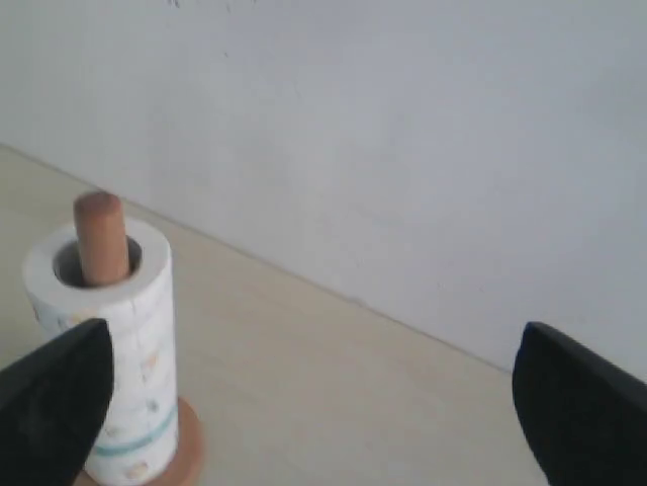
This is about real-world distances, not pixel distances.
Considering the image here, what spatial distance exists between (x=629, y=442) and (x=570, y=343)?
26 mm

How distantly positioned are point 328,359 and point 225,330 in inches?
5.08

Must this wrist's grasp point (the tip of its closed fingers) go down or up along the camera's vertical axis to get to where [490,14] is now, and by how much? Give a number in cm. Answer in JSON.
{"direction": "up", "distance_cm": 19.9}

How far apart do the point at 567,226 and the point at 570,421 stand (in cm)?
42.6

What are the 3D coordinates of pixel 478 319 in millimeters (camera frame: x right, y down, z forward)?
(187, 116, 597)

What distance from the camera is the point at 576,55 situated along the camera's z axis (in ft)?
1.299

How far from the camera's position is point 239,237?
69.5 centimetres

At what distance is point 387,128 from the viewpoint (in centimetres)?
50.0

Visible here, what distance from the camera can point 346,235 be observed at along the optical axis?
607 mm

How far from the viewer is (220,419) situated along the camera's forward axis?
0.522 m

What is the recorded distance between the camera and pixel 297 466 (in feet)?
1.637

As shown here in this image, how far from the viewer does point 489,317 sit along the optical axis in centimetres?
58.8

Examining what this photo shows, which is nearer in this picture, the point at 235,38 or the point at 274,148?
the point at 235,38

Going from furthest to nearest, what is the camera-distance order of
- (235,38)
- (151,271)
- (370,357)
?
(370,357) → (235,38) → (151,271)

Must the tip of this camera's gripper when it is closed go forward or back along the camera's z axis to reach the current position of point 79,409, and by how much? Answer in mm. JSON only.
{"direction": "back", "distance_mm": 17}

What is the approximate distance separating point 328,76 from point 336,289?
29.4 centimetres

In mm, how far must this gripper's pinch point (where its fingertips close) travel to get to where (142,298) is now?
203

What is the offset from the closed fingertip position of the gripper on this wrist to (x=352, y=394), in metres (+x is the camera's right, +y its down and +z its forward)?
(0.035, 0.164, 0.450)

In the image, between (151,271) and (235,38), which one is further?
(235,38)

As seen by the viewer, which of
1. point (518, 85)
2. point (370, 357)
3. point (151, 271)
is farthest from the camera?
point (370, 357)

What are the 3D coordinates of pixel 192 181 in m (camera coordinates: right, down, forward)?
(-0.173, -0.054, 0.669)

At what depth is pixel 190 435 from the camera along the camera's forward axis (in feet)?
1.589

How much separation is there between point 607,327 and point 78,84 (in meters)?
0.692

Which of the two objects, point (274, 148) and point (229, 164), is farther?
point (229, 164)

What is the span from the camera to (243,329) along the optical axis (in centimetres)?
61.4

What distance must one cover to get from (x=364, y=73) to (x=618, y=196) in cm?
25.4

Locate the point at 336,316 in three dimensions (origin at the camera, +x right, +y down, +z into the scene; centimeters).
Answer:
(1.9, 12.4, 65.3)
